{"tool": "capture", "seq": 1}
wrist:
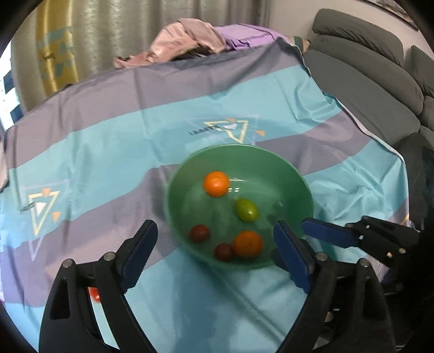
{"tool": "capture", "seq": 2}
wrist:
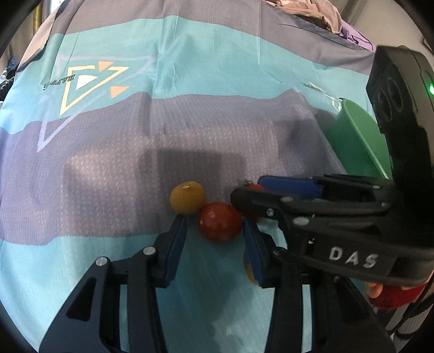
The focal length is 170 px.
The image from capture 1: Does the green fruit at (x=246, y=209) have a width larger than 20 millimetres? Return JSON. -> {"estimate": true}
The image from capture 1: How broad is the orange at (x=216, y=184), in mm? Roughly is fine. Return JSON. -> {"estimate_mm": 46}
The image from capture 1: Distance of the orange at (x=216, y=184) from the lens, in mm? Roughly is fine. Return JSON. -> {"estimate_mm": 280}
